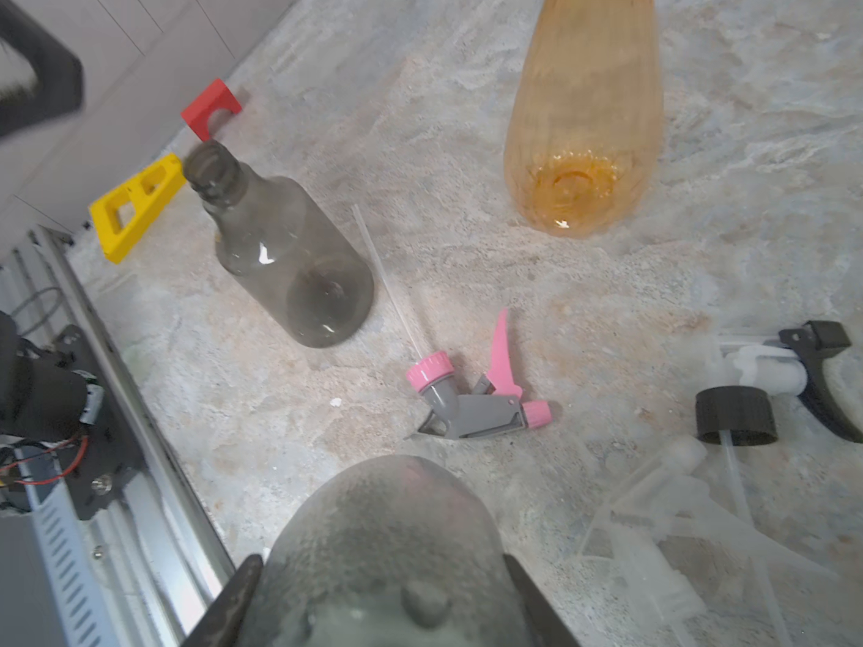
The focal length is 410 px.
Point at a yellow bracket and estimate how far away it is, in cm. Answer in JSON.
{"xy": [148, 192], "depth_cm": 49.4}
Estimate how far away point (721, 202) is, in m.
0.27
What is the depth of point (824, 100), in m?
0.27
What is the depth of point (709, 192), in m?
0.28
